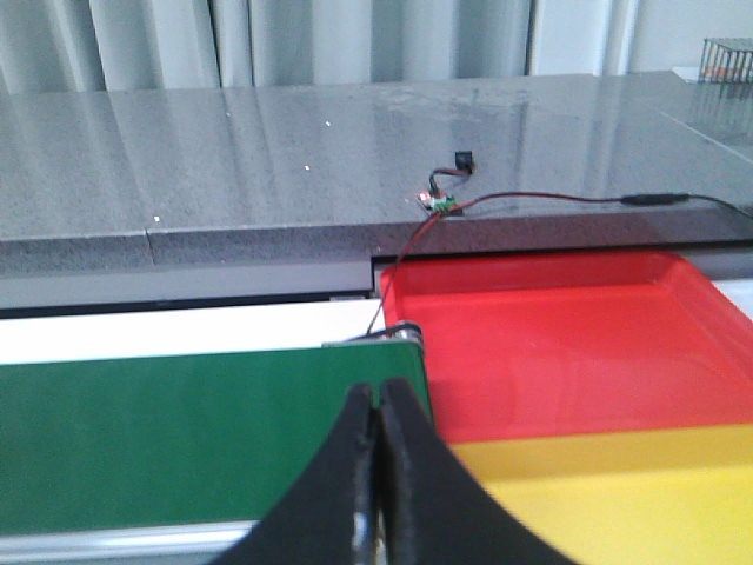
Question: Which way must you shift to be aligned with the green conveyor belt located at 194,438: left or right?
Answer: left

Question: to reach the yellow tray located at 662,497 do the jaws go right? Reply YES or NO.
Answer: YES

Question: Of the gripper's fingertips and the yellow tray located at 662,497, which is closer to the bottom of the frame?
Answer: the yellow tray located at 662,497

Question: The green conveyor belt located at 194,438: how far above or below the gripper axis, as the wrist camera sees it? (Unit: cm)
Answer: down: 16.1 cm

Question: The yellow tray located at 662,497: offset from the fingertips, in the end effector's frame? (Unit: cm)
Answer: right: 19.6 cm, down: 21.9 cm, forward: 22.8 cm

